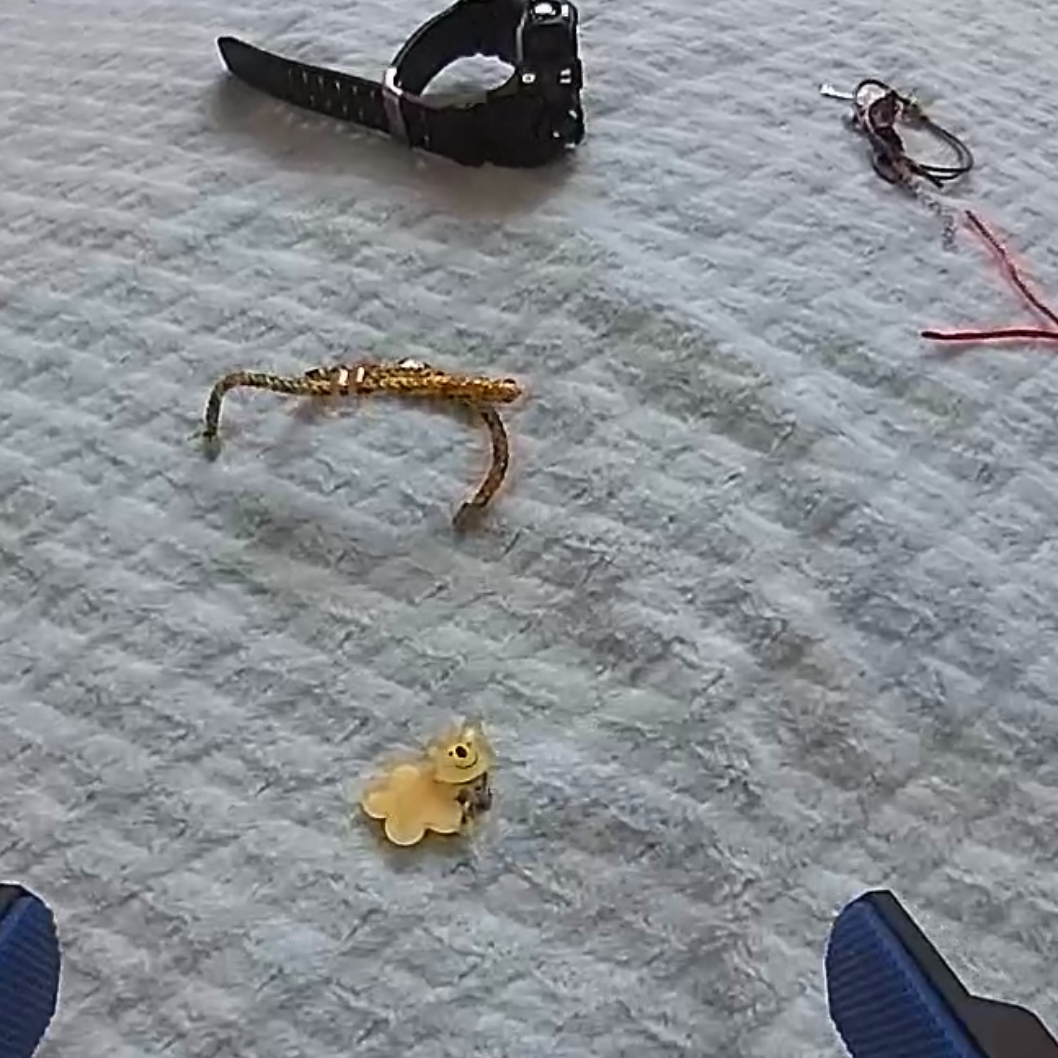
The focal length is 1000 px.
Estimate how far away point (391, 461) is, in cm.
24.1
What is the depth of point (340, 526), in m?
0.232
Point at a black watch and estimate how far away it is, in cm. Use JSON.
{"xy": [529, 121], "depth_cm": 27.8}
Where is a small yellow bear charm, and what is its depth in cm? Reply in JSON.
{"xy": [440, 792], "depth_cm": 19.9}
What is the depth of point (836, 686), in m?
0.208
